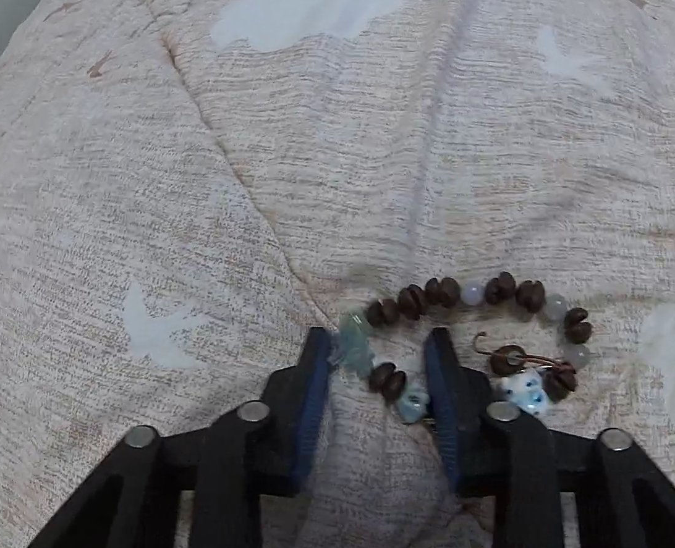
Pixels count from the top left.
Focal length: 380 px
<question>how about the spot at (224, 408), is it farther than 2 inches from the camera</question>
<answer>yes</answer>
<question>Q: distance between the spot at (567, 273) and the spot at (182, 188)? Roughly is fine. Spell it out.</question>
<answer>five inches</answer>
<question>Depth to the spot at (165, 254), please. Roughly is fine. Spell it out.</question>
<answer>four inches</answer>
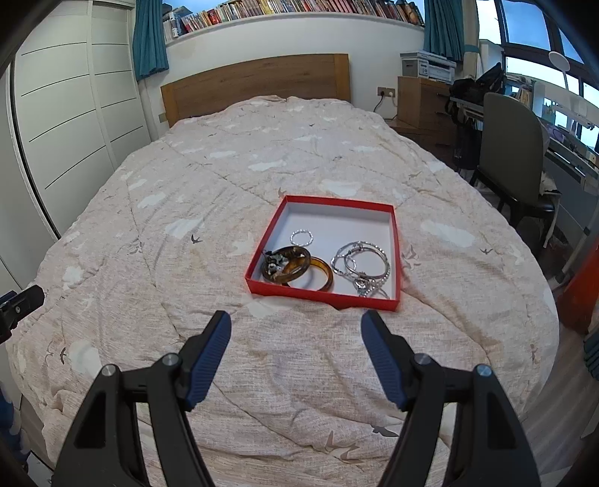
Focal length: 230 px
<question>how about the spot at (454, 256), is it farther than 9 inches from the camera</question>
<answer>yes</answer>
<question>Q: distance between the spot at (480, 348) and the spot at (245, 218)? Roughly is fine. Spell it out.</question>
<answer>eighteen inches</answer>
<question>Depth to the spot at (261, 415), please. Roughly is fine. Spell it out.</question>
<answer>eight inches</answer>
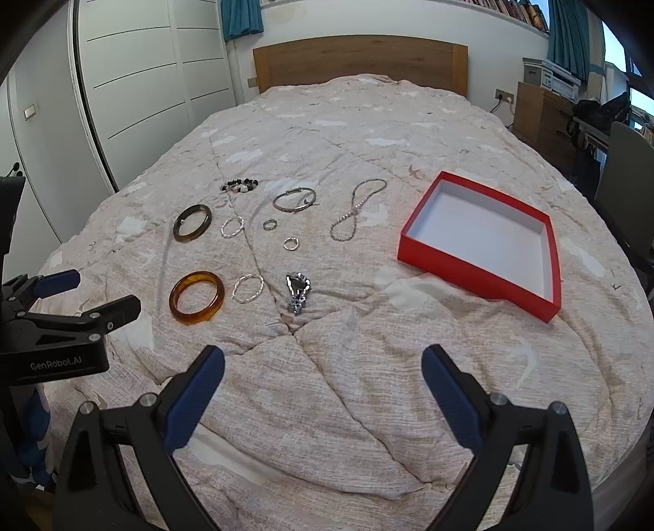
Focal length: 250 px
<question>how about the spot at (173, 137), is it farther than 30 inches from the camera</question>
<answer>yes</answer>
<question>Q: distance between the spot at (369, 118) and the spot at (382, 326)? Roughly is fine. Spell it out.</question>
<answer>thirty-three inches</answer>
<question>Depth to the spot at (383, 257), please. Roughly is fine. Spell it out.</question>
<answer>eleven inches</answer>
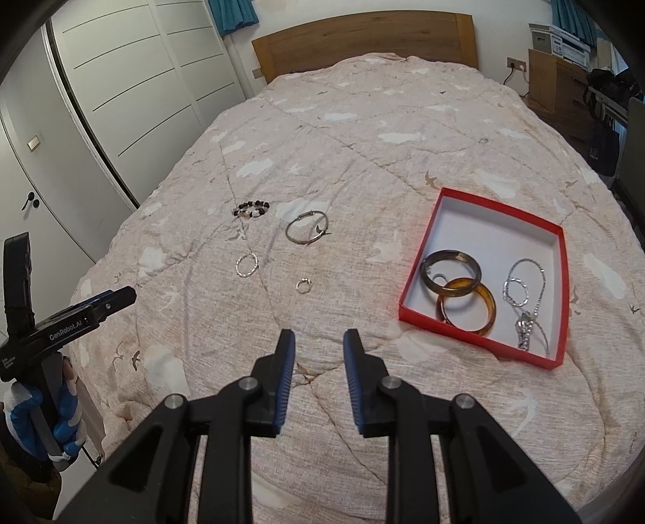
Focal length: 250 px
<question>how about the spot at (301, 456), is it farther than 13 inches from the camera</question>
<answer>no</answer>
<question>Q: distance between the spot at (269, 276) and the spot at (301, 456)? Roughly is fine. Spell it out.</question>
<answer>nine inches</answer>
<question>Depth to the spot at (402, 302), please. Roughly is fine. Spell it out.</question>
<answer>ten inches</answer>
